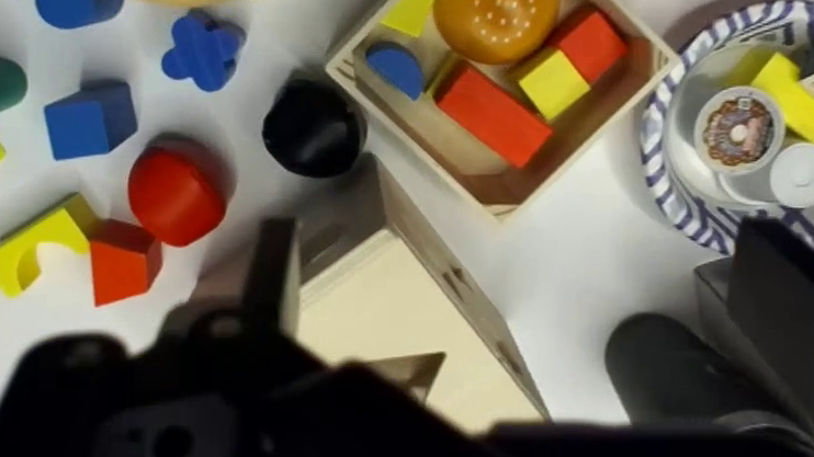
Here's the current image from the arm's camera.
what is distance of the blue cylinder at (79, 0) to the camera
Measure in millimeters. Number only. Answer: 403
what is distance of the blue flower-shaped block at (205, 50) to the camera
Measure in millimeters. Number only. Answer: 433
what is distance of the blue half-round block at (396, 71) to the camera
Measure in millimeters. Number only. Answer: 442
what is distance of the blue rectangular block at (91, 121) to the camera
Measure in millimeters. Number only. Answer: 419
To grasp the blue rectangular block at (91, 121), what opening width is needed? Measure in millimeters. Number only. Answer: 37
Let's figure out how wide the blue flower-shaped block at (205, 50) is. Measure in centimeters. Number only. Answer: 3.6
